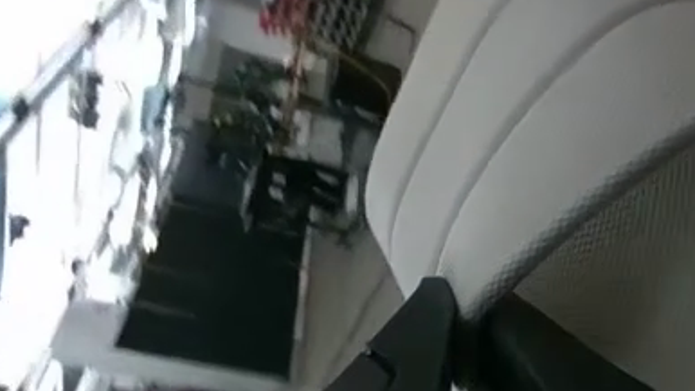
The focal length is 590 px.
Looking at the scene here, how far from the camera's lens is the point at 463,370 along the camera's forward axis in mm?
94

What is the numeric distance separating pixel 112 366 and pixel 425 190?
16.772 ft

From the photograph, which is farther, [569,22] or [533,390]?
[569,22]

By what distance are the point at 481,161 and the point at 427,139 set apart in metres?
0.02

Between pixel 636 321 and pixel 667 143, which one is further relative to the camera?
pixel 636 321

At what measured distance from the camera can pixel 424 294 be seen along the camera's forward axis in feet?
0.31

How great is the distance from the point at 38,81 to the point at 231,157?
1.33m

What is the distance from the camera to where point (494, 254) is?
9.0cm

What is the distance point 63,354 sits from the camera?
4669 millimetres

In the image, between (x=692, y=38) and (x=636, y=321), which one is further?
(x=636, y=321)

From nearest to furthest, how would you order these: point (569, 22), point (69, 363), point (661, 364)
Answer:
1. point (569, 22)
2. point (661, 364)
3. point (69, 363)

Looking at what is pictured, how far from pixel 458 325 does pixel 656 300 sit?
73 mm

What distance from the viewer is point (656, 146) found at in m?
0.08

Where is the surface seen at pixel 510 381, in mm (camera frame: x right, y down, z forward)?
(21, 24, 73)

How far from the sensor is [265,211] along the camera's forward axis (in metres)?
4.55

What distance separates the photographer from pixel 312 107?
4.69 meters

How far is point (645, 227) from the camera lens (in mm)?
130

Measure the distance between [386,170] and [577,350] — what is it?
0.07 m

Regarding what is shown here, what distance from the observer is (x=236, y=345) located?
4.81m

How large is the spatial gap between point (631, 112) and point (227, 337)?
4.97m

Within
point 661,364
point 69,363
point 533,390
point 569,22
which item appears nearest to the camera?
point 533,390

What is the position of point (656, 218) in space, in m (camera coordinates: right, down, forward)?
(0.072, 0.005, 0.129)

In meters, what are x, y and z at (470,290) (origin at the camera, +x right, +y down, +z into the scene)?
(0.020, 0.015, 0.092)
